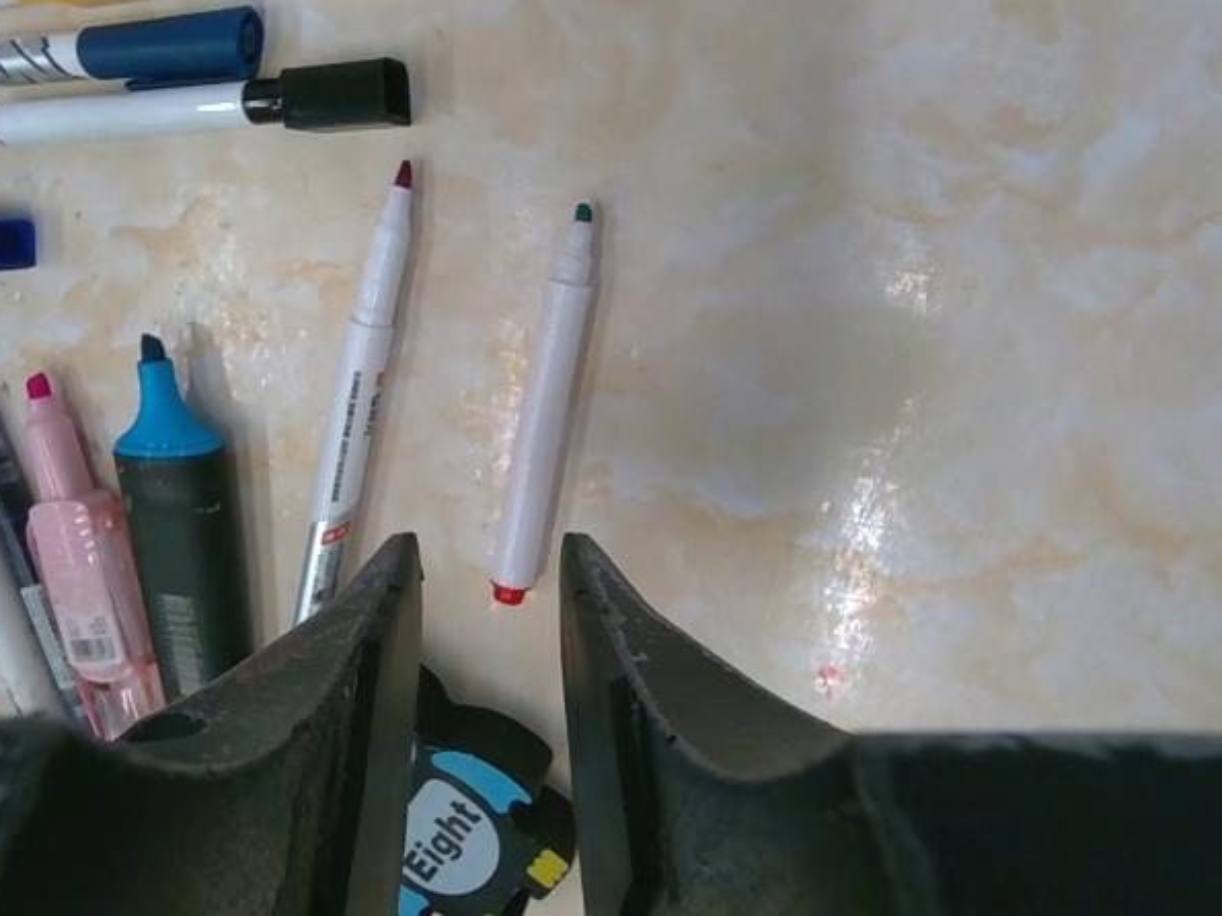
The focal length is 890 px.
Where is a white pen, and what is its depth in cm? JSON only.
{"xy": [537, 454], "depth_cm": 19.1}
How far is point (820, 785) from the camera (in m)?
0.037
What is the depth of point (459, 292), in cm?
19.0
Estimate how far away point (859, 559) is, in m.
0.181
